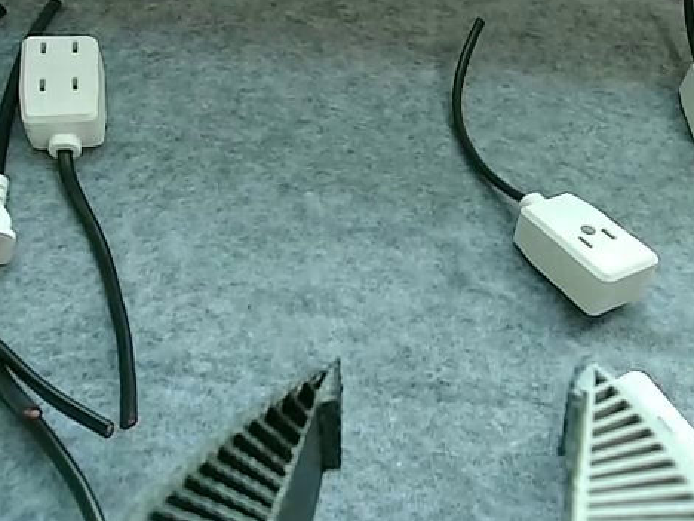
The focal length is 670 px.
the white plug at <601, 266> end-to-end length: 2 in
